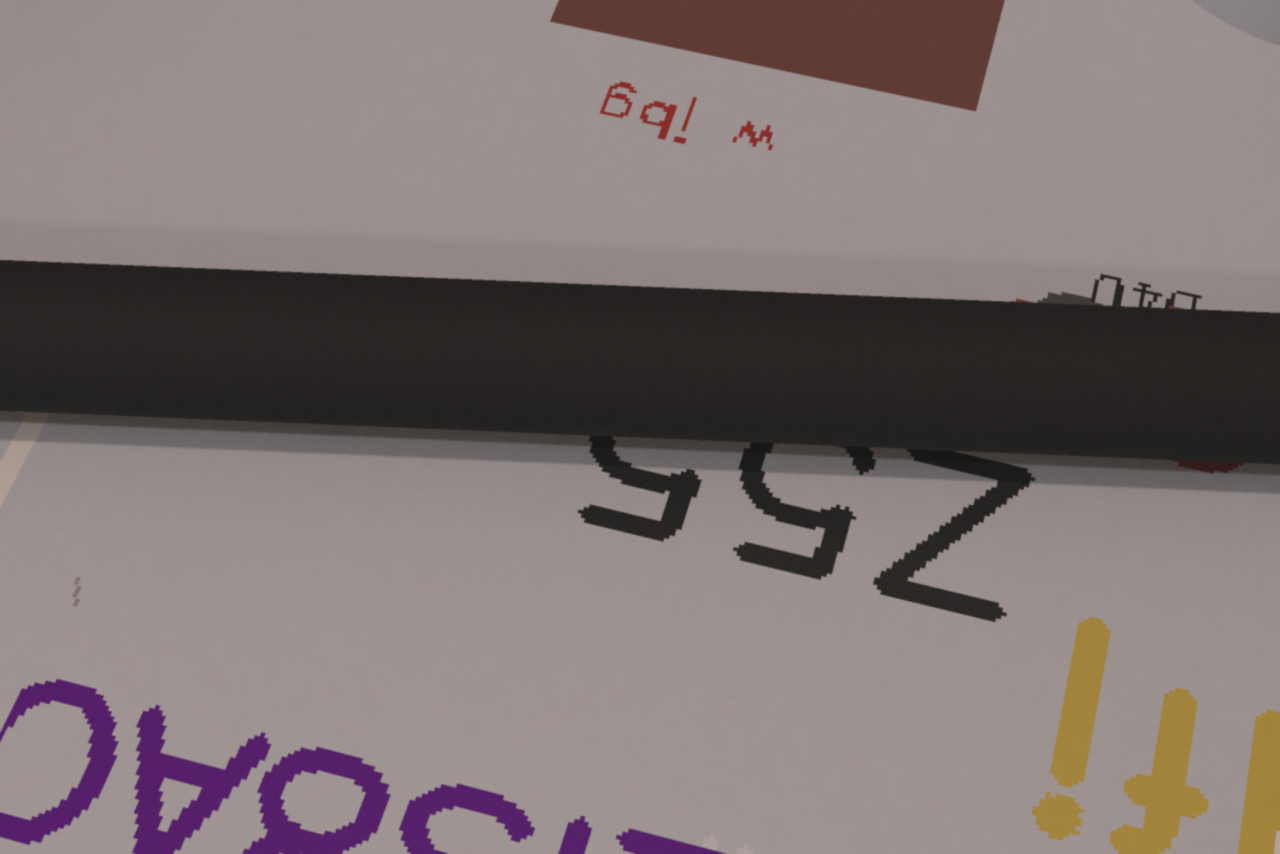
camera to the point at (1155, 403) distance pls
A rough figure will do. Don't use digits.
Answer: Thirty-six centimetres.
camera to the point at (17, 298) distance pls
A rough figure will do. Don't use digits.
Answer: Thirty-six centimetres.
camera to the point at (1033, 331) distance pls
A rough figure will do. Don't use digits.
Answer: Thirty-six centimetres.
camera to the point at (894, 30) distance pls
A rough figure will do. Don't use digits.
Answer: Forty-three centimetres.
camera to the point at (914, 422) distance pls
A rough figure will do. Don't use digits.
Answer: Thirty-six centimetres.
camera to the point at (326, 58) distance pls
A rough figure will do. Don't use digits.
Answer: Forty-three centimetres.
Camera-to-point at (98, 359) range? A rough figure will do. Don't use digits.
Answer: Thirty-six centimetres.
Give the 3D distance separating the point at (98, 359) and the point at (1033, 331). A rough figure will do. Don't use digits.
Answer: Fifteen centimetres.
